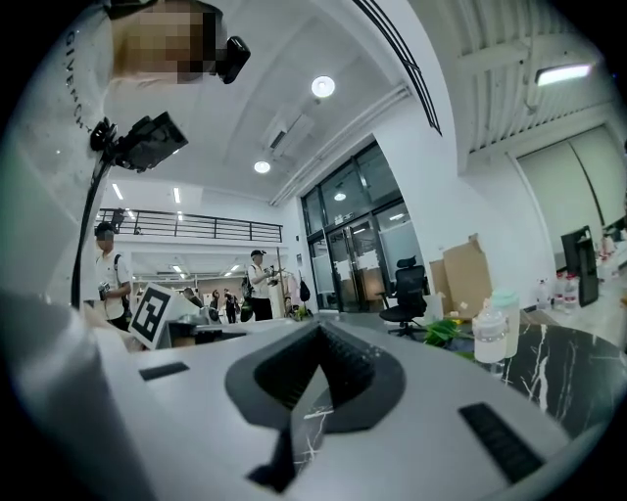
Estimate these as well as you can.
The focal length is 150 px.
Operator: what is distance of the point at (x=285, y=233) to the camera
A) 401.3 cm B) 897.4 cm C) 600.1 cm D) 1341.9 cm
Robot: C)
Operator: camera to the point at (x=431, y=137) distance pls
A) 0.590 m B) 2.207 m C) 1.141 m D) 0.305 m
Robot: B)
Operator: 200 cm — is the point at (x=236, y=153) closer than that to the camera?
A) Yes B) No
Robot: B)
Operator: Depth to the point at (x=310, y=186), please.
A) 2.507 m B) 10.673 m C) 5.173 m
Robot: C)
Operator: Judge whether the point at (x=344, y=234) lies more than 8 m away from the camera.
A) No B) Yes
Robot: A)
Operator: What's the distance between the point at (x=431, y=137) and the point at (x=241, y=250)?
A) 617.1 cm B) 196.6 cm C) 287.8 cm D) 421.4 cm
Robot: A)
